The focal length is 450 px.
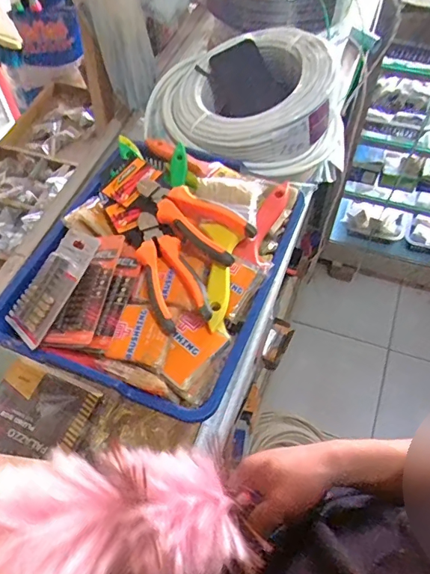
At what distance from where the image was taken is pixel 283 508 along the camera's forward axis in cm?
36.8

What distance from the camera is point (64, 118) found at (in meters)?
1.410

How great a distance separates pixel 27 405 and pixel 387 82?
145.4cm

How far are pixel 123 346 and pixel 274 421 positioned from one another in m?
1.228

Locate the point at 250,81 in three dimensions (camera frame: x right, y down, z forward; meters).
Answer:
(0.061, -0.348, 0.802)

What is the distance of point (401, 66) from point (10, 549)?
153.1 cm

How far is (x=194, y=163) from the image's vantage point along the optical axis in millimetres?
603

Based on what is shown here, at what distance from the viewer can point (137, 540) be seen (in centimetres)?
28.6

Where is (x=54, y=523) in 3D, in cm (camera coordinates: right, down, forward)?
(-10.1, 14.8, 26.9)

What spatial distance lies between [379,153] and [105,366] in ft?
4.822

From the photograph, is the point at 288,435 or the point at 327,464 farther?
the point at 288,435

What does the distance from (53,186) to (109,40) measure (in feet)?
1.742

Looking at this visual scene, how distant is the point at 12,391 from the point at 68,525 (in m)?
0.456

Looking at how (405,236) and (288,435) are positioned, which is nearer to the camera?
(288,435)

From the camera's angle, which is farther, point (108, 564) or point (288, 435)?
point (288, 435)

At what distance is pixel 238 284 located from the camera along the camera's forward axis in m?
0.494

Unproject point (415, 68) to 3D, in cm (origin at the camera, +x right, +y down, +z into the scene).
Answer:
(58.3, -63.0, 137.8)

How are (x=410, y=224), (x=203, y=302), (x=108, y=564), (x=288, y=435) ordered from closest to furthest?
(x=108, y=564) → (x=203, y=302) → (x=288, y=435) → (x=410, y=224)

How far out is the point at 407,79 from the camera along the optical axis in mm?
1440

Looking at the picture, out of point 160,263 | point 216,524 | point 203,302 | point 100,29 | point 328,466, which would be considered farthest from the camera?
point 100,29

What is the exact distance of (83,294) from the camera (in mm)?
470

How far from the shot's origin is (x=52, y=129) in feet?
4.594

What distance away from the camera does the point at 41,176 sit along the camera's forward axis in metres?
1.310
